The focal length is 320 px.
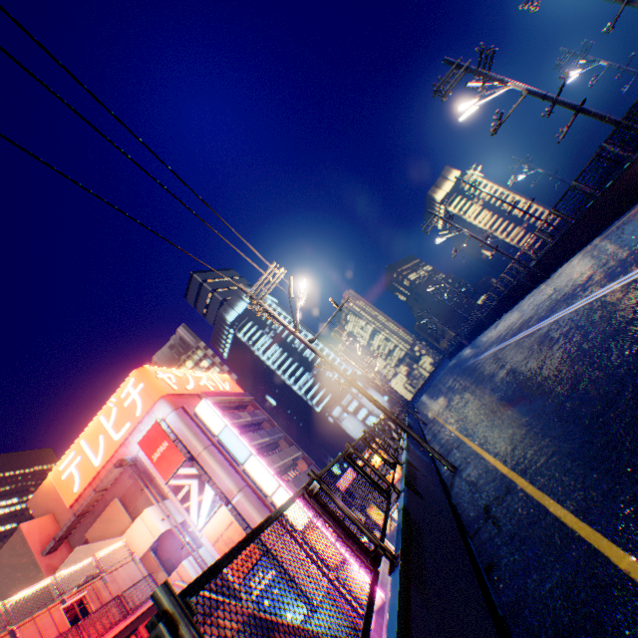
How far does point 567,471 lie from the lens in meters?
4.60

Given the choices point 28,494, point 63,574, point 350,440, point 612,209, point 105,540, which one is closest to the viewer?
point 612,209

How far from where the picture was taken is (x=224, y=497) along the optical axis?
81.8 feet

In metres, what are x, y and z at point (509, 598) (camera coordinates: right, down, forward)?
(2.28, 3.35, 3.82)

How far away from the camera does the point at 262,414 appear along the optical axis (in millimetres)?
40656

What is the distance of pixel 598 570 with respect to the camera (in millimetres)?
3057

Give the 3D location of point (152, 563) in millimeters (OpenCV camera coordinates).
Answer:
(-12473, 18281, 23828)

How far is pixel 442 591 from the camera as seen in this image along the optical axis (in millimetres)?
3445

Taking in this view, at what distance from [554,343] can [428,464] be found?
18.6 feet

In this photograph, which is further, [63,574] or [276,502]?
[276,502]

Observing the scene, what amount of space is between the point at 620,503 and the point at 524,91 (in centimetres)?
1527

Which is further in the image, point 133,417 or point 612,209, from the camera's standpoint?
point 133,417

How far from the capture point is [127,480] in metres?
27.5

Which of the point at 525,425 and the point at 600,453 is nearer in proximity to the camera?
the point at 600,453

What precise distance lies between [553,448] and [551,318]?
8959mm

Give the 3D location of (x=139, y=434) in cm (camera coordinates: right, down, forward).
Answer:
(-1592, 1019, 2822)

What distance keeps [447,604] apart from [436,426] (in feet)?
56.3

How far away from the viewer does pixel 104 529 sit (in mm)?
25469

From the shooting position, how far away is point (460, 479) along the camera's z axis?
8.42 meters

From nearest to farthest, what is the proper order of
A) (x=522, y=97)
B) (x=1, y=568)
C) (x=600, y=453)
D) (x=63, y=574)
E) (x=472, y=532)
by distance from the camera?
1. (x=600, y=453)
2. (x=472, y=532)
3. (x=522, y=97)
4. (x=63, y=574)
5. (x=1, y=568)

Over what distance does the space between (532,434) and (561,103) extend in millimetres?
12969

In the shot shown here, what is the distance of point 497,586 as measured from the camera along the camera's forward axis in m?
4.15

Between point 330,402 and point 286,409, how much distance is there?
449 inches
